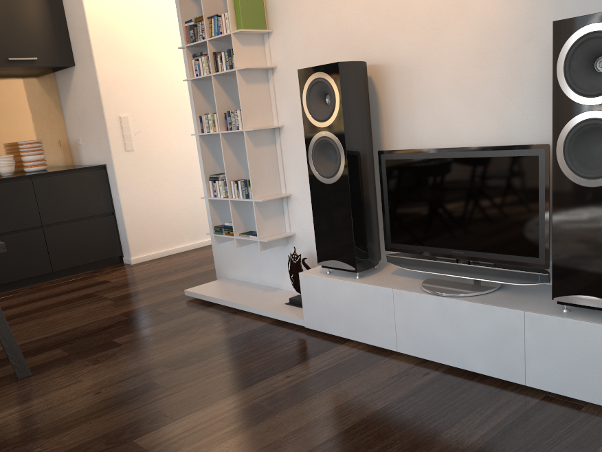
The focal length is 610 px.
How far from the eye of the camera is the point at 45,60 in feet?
17.4

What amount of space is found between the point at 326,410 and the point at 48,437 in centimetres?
111

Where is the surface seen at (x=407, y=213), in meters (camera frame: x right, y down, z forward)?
(0.49, -0.06, 2.79)

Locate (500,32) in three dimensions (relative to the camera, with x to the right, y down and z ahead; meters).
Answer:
(0.80, -0.77, 2.51)

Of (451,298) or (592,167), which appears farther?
(451,298)

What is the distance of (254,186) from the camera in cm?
358

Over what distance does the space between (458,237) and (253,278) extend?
6.07ft

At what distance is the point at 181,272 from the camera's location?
495cm

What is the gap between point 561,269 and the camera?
2.14m

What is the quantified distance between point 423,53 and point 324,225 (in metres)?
0.91

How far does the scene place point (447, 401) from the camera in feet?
7.49

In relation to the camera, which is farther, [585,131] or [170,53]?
[170,53]

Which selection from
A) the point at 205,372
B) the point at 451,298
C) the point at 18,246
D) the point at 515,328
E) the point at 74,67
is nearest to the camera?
the point at 515,328

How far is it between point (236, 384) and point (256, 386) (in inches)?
3.9

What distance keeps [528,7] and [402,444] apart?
5.63 feet

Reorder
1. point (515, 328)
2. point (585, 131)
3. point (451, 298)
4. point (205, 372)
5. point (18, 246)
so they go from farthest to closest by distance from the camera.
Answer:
point (18, 246)
point (205, 372)
point (451, 298)
point (515, 328)
point (585, 131)

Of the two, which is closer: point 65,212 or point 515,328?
point 515,328

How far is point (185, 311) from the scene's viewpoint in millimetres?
3853

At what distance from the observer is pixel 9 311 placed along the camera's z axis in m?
4.32

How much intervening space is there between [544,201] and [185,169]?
4075mm

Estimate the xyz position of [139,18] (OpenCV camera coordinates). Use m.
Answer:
(-1.38, -1.76, 5.45)

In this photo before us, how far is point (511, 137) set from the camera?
255 centimetres

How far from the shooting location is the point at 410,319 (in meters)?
2.67
